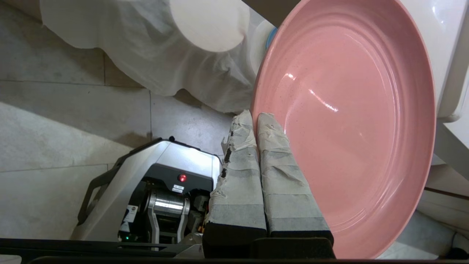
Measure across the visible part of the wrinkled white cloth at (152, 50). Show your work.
Physical size ≈ 51.9 cm
Endpoints: (66, 41), (249, 62)
Size in pixels = √((249 − 66)² + (62 − 41)²) = 184 px
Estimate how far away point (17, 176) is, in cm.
87.1
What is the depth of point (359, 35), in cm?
18.6
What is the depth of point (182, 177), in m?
0.90
